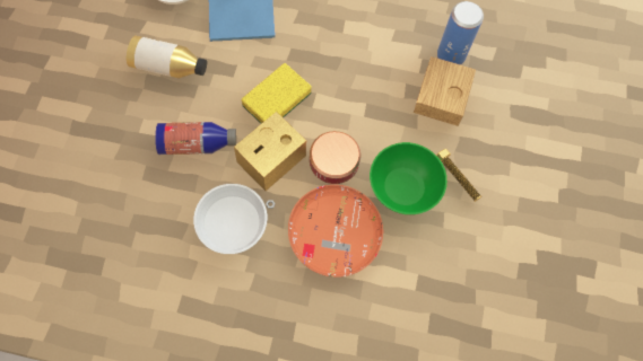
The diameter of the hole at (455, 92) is 1 inch.
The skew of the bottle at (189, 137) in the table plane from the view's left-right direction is 2°.
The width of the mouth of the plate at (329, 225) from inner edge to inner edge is 6 inches.
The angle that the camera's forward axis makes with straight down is 21°.
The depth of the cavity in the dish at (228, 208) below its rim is 1 inch.
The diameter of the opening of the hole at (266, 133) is 1 inch.
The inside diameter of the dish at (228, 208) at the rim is 4 inches.
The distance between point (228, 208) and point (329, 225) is 7 inches.
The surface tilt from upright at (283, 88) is 90°.
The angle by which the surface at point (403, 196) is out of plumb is 89°.
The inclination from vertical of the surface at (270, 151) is 90°.
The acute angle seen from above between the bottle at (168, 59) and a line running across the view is 14°.
